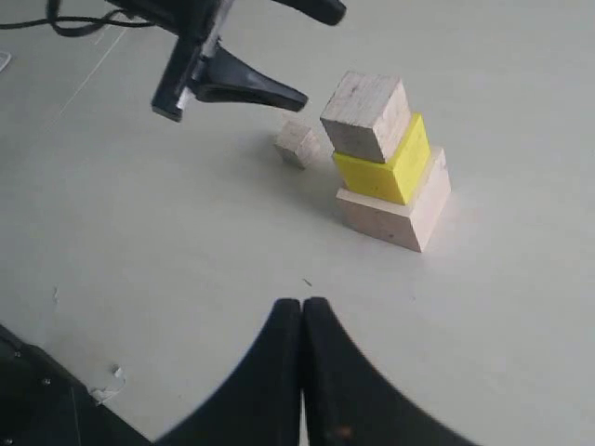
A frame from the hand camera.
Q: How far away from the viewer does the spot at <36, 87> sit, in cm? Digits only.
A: 95.8
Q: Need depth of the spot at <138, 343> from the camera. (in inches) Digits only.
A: 21.7
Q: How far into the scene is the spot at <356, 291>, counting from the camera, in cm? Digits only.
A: 48.3
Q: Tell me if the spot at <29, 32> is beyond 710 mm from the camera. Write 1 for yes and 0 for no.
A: 1
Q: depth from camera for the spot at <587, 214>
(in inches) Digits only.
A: 17.3
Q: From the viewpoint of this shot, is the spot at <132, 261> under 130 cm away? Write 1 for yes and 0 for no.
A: 1
